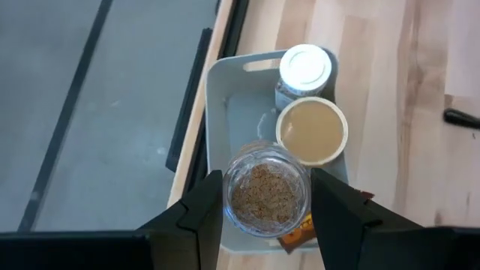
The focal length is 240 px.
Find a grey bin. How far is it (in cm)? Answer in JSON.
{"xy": [242, 113], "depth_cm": 33.0}
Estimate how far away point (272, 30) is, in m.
0.353
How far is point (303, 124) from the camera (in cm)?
20.4
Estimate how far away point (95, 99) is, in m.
1.402
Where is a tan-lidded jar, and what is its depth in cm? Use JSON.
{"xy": [312, 127], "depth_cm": 20.2}
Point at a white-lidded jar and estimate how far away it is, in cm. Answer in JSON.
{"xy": [305, 63], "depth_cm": 21.7}
